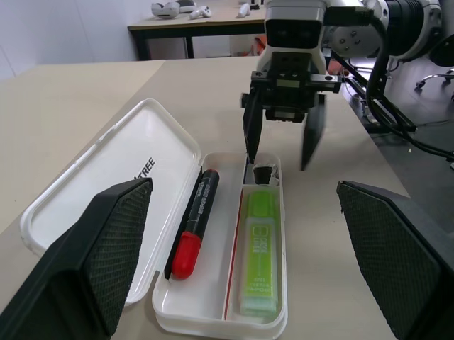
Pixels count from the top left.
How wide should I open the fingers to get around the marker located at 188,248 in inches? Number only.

0.6

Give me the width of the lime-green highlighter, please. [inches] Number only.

1.0

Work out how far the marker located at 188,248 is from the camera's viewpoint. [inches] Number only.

8.3

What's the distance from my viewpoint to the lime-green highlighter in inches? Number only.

7.8

